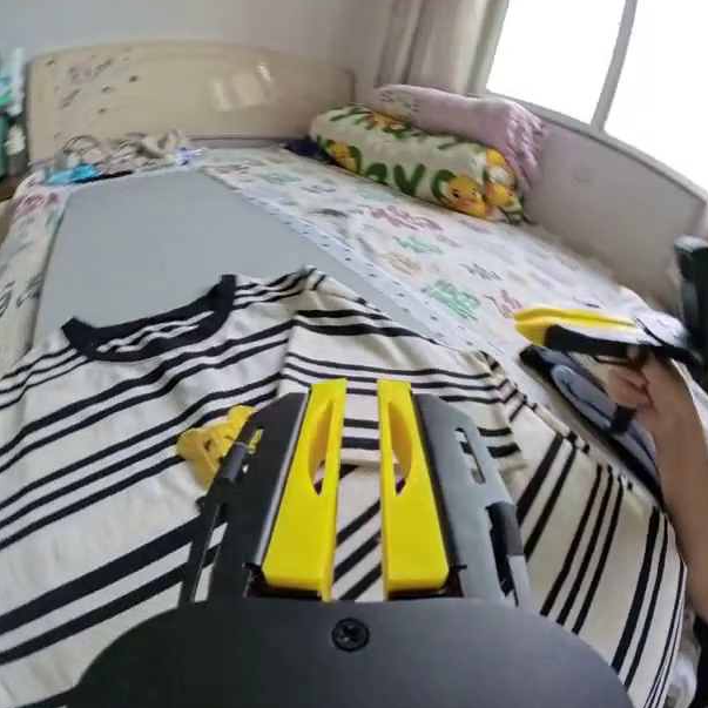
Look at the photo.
the surface at x=214, y=427 depth (from camera): 313 mm
the surface at x=162, y=533 depth from viewpoint: 234 mm
depth of the surface at x=467, y=172: 1399 mm
depth reading for the surface at x=187, y=208: 872 mm
the surface at x=496, y=93 depth value: 1895 mm
estimated 3D distance, the surface at x=220, y=344 to the surface at x=547, y=465: 467 mm
the surface at x=220, y=344 distance to camera: 428 mm
distance from camera to the surface at x=547, y=465: 371 mm
